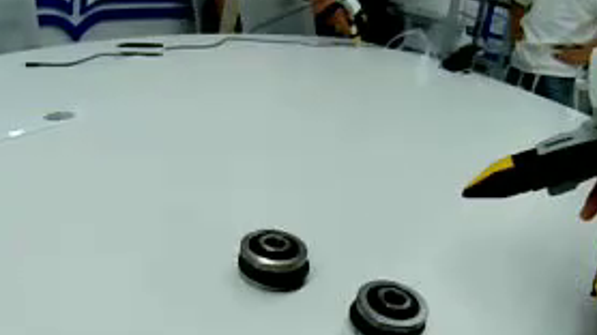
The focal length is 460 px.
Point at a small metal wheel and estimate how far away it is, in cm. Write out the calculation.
Location: (273, 256)
Endpoints: (239, 260), (308, 260)
Apparent size = 308 − 239 = 69 px
Real size ≈ 4.1 cm
Depth = focal length × real size ÷ apparent size = 460 × 4.1 ÷ 69 = 27.3 cm
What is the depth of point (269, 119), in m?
0.57
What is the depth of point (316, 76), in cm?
87.4
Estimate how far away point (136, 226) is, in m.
0.31
